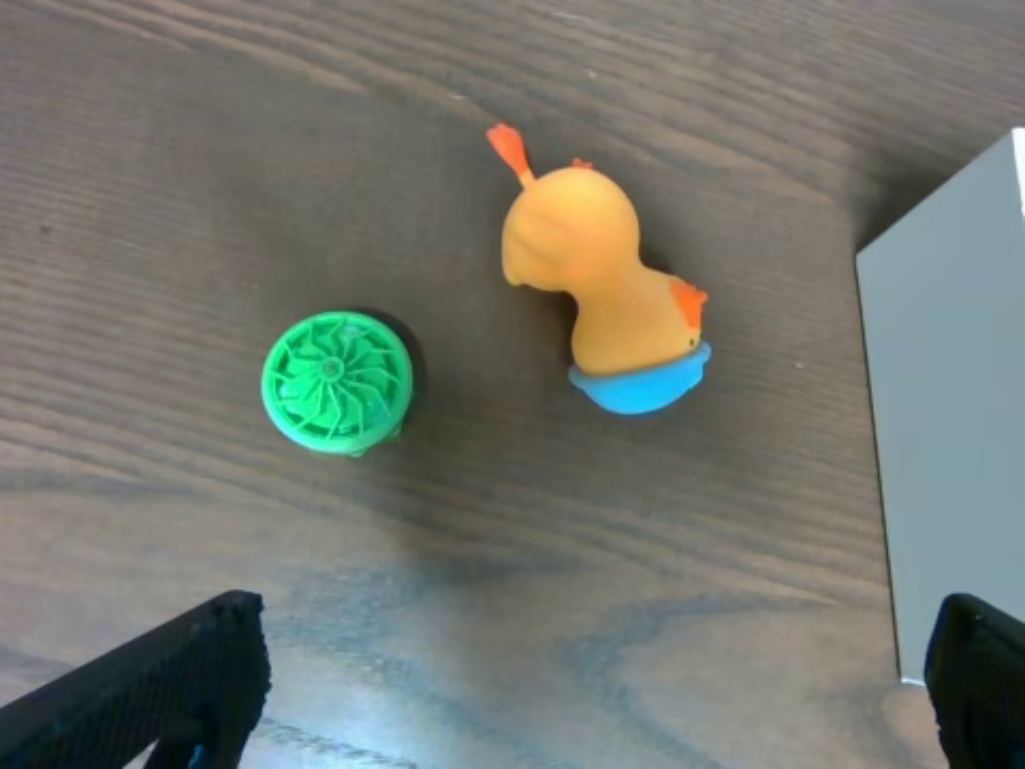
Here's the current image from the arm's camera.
If a reach ended at the green round toy seen at (x=338, y=364) instead of the orange duck toy seen at (x=571, y=231), which way must the arm go to fix it, left or right? -> right
If this image were a map with north pointing down, which of the orange duck toy seen at (x=571, y=231) or the green round toy seen at (x=338, y=364) would lie further north? -> the green round toy
If the items were listed from top to bottom as they appear in the image, would the green round toy seen at (x=338, y=364) come after the orange duck toy seen at (x=571, y=231)? -> yes
If a vertical line swept across the image from left to right, which would it hit last: the orange duck toy seen at (x=571, y=231) or the green round toy seen at (x=338, y=364)? -> the orange duck toy
